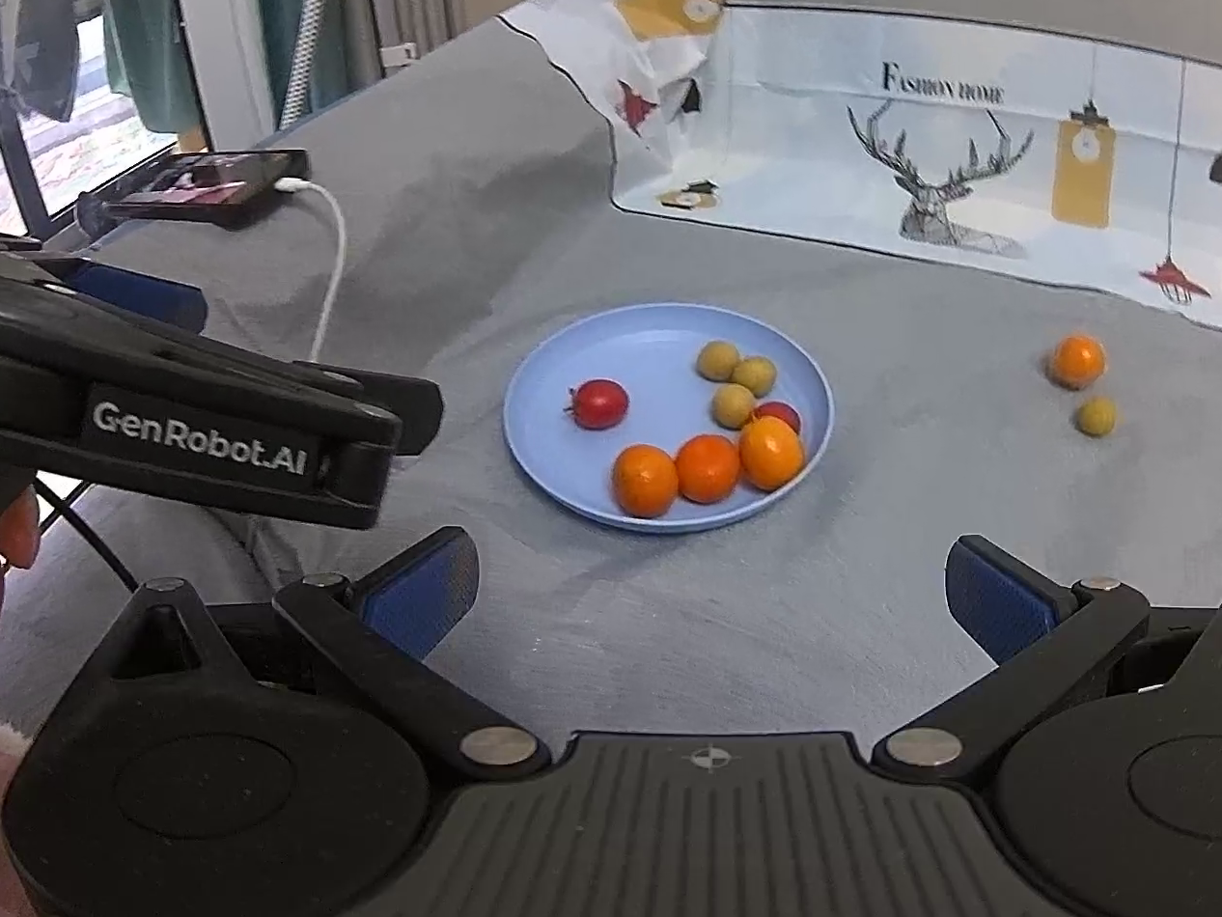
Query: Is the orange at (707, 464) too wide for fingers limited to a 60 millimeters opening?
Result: no
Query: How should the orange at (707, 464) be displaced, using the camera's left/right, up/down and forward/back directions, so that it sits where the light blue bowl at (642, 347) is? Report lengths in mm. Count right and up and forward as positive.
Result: -45, 66, 110
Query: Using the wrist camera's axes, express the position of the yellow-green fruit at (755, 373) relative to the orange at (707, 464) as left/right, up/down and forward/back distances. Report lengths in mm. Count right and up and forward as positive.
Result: 30, 48, 74
